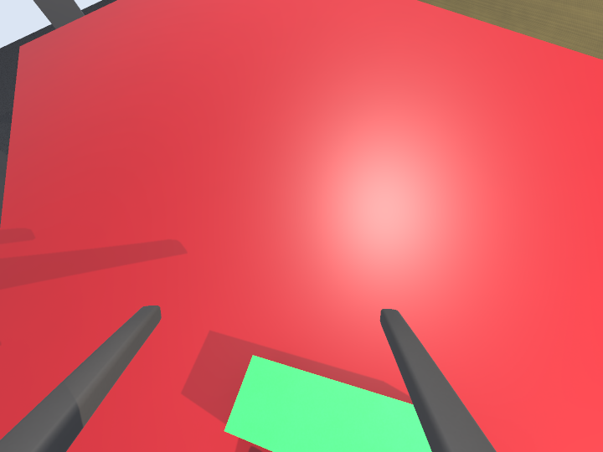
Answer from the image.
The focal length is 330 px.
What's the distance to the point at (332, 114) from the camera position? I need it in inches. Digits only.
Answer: 12.2
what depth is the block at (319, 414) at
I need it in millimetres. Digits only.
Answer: 152
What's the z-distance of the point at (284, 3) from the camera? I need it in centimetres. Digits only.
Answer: 48.8
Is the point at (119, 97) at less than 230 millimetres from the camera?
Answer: No.
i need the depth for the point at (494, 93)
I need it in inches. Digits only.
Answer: 10.8
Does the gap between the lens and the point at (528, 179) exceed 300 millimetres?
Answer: No.
